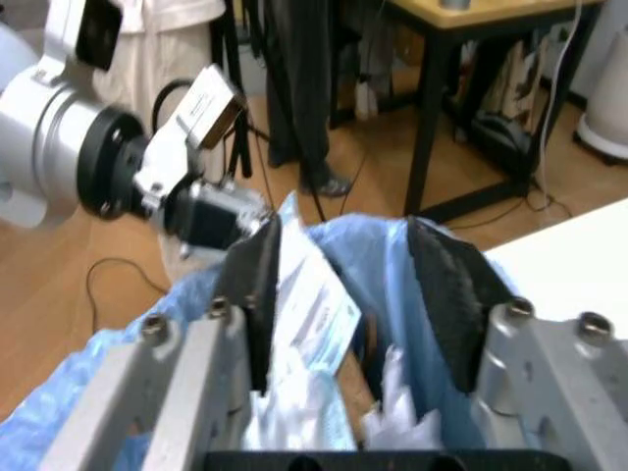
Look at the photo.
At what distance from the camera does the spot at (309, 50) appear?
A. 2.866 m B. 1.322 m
B.
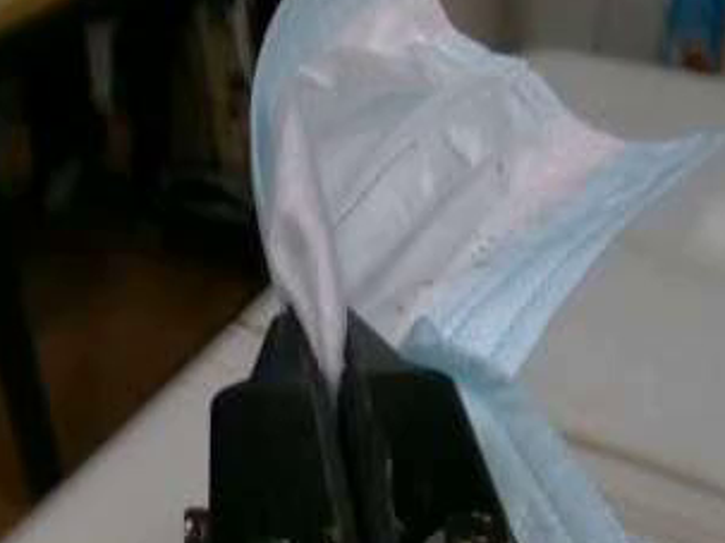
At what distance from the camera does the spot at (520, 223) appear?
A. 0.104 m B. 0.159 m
B.
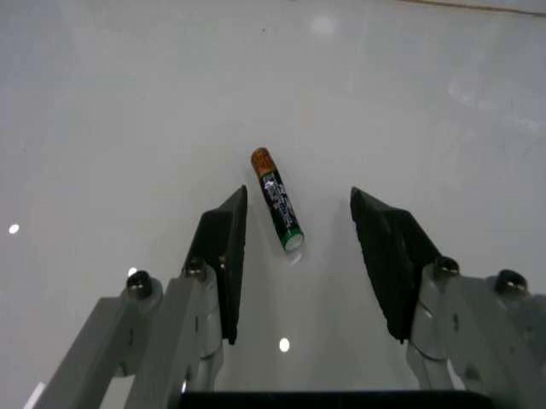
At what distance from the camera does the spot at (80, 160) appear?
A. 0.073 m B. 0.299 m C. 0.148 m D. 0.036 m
C.
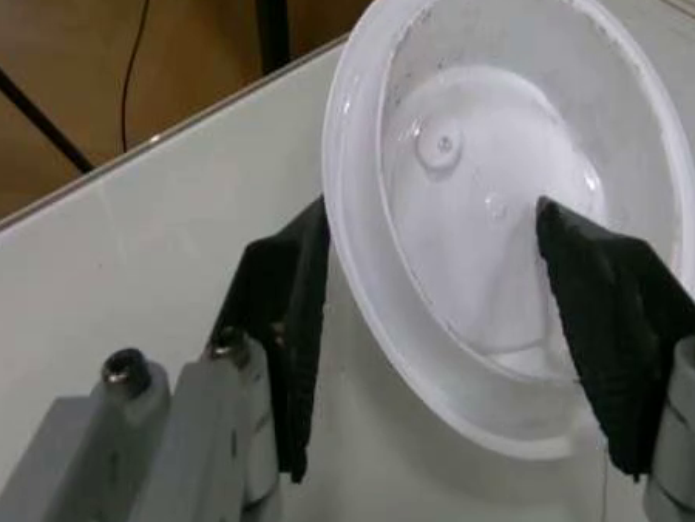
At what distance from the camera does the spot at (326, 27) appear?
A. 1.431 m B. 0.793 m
A.
